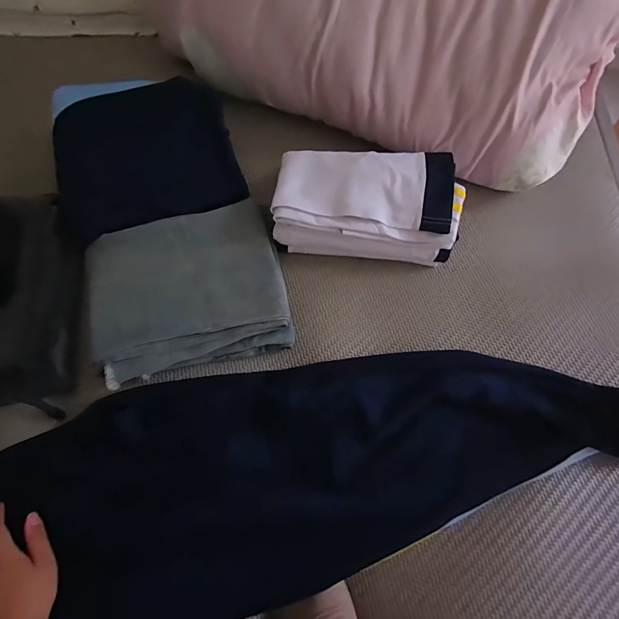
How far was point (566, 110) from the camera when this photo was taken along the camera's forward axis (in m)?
0.471

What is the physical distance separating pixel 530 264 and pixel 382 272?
22.4cm

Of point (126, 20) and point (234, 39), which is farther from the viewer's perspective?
point (126, 20)

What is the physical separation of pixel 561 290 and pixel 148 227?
0.611 m

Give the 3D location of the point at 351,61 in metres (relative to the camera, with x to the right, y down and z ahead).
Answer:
(0.061, -0.359, 0.488)

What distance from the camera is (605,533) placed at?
404mm

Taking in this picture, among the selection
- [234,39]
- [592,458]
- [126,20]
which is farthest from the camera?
[126,20]

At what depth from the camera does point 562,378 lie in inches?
16.98

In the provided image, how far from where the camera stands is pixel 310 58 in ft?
1.658

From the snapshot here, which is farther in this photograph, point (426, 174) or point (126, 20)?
point (126, 20)

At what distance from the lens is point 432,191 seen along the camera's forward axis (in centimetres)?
45.7

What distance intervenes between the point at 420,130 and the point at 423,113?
2.2cm

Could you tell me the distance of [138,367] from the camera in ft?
1.388

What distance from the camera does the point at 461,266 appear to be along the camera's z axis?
523 mm

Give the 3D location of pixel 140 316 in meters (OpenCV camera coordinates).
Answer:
(-0.227, 0.009, 0.448)

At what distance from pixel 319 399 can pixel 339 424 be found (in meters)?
0.039

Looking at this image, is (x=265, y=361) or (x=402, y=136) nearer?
(x=265, y=361)

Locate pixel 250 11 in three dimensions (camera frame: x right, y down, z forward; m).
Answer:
(-0.085, -0.428, 0.481)

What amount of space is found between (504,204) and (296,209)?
1.145ft

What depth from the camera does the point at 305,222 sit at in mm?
451

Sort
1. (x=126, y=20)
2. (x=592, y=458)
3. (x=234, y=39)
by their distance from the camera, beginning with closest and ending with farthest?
(x=592, y=458)
(x=234, y=39)
(x=126, y=20)

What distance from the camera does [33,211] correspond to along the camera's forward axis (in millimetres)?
449

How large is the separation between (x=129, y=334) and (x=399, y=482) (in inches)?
15.08
